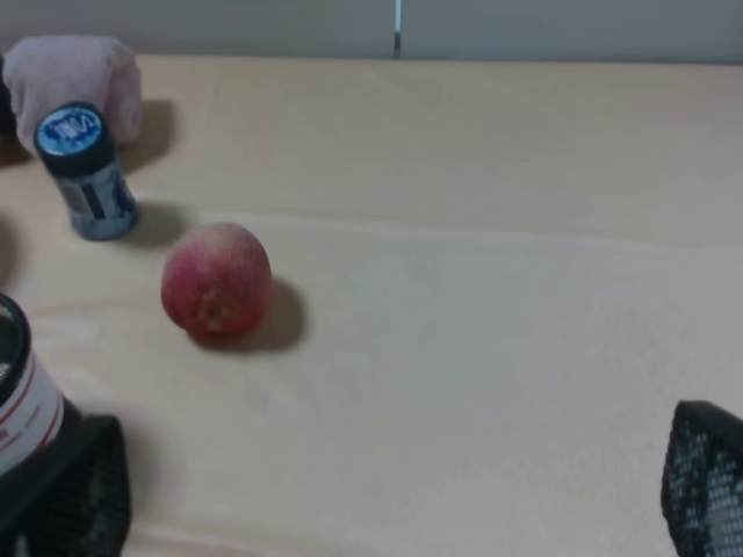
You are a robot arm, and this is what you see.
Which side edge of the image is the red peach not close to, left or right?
right
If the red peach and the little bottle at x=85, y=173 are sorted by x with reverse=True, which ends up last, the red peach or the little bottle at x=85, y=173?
the little bottle
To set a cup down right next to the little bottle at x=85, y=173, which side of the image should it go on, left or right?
left
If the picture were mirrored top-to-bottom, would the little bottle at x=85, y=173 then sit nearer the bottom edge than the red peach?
yes
